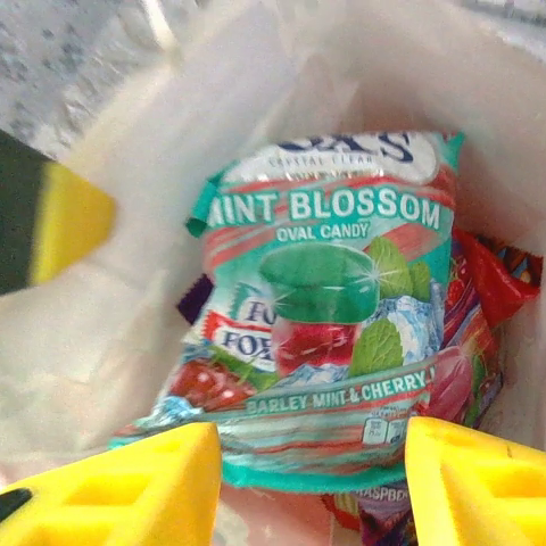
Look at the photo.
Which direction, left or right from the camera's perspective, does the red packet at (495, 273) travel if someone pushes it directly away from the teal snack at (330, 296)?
right
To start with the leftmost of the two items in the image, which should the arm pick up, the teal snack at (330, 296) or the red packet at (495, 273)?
the teal snack
